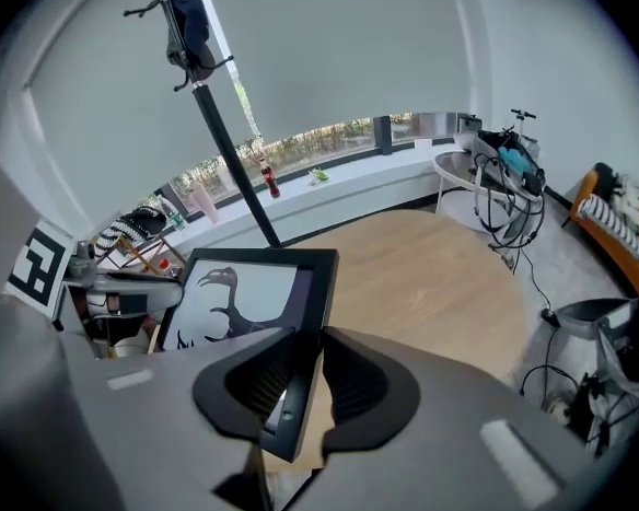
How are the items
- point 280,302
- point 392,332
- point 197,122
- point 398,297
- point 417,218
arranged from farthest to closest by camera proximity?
point 197,122
point 417,218
point 398,297
point 392,332
point 280,302

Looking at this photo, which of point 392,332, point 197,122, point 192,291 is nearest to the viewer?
point 192,291

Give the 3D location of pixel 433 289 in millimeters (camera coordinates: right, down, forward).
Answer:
(228, 69, 291)

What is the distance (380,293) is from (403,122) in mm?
1459

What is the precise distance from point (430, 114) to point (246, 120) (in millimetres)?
1478

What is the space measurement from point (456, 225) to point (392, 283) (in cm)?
27.3

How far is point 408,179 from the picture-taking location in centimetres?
96.6

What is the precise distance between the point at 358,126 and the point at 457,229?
3.485 feet

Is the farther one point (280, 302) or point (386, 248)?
point (386, 248)

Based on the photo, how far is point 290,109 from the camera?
728 millimetres

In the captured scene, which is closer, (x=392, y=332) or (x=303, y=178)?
(x=392, y=332)

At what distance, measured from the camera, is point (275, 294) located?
12.9 cm

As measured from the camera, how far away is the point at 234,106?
643 millimetres

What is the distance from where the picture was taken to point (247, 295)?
0.448 ft

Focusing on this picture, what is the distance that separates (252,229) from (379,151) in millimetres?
1060

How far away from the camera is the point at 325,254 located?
135 millimetres

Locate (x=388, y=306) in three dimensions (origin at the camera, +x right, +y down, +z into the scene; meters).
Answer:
(0.132, 0.098, 0.296)

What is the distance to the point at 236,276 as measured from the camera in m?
0.148

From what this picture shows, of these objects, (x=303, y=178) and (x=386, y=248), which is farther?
(x=303, y=178)

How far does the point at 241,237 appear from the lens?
984 mm

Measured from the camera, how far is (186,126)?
621 millimetres

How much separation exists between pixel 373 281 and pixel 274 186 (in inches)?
32.03

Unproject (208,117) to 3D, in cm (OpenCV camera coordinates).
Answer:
(-32.9, -41.1, 34.1)
